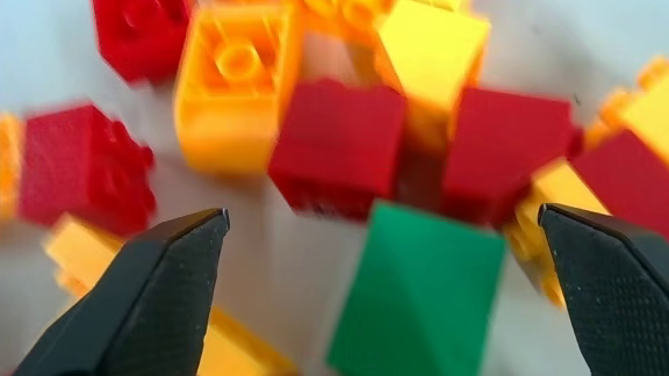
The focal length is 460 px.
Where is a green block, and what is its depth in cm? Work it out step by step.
Pixel: (409, 340)
Edge pixels: (349, 295), (485, 337)
Size in the image = √((485 - 349)² + (337 - 295)²) = 142 px
Physical size ≈ 3.1 cm
Distance = focal length × physical size / size in the image = 460 × 3.1 / 142 = 10.0 cm
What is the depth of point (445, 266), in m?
0.103
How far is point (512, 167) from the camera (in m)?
0.115
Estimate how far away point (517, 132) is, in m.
0.118
